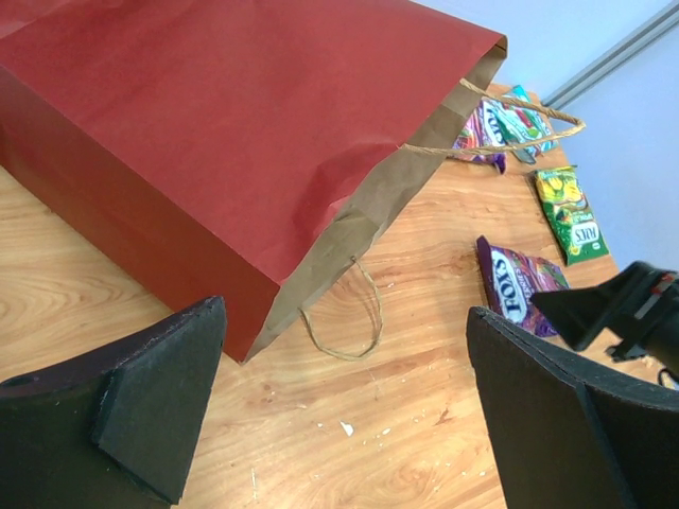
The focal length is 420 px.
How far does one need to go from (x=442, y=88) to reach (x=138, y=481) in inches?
10.18

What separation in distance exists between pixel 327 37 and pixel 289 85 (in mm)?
48

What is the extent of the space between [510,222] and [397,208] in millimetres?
285

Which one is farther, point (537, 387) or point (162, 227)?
point (162, 227)

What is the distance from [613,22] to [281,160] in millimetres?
753

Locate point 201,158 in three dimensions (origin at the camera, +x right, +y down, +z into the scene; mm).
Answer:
(-80, -55, 228)

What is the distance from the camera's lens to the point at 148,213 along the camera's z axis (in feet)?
0.787

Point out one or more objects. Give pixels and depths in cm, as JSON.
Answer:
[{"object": "bag", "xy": [212, 127], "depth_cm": 23.5}]

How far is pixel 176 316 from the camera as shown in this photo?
0.122 meters

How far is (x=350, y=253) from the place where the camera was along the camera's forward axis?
1.366ft

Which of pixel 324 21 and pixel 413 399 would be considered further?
pixel 413 399

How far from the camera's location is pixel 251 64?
255mm

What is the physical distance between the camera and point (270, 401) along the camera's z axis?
0.349 metres

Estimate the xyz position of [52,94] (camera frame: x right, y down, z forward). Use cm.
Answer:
(-16.2, -9.0, 22.6)

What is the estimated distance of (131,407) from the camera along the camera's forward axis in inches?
3.39

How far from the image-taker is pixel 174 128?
232 mm

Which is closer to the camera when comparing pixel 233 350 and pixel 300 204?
pixel 300 204

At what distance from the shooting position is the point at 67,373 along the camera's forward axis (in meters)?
0.078
